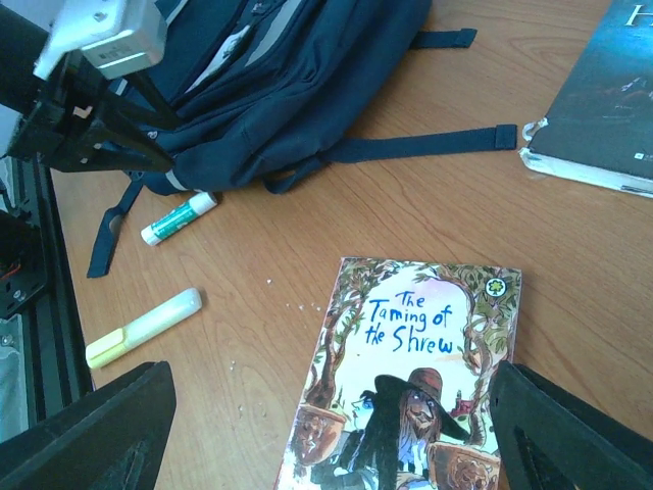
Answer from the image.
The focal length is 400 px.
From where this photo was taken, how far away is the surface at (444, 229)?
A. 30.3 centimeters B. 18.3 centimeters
A. 30.3 centimeters
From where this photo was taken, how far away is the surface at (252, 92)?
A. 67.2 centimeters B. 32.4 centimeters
B. 32.4 centimeters
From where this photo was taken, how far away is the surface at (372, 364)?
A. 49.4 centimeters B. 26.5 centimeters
B. 26.5 centimeters
